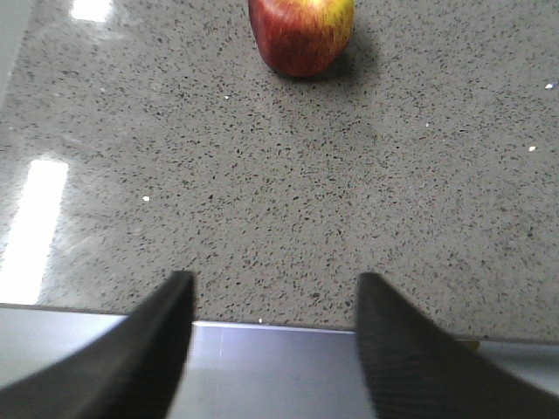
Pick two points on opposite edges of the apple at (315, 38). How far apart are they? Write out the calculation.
Actual size ~ 6.2 cm
Edge pixels: (255, 38), (348, 38)
Apparent size = 348 - 255 = 93 px
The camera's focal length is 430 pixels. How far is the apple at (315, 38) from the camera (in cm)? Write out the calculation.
Depth = focal length * actual size / apparent size = 430 * 6.2 / 93 = 28.7 cm
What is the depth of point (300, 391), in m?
1.039
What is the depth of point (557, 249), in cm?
29.0
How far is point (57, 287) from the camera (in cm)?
25.6
